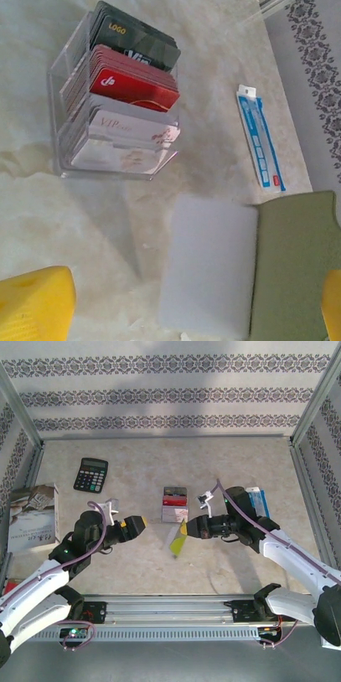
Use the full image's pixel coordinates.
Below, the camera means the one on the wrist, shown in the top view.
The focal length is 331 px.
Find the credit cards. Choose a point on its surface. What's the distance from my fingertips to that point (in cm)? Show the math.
Where the fingertips would meet: pixel (198, 285), depth: about 9.4 cm
Credit cards: pixel (132, 87), depth: about 26.9 cm
Forward = object depth - fingertip depth = 26.9 - 9.4 = 17.5 cm
Right of the fingertips: about -5.2 cm
Down from the fingertips: about -9.8 cm
Straight-line distance = sqrt(forward^2 + right^2 + down^2) = sqrt(17.5^2 + (-5.2)^2 + (-9.8)^2) = 20.7 cm
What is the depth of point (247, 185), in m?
0.491
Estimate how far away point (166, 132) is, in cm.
30.0
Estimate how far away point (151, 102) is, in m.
0.293
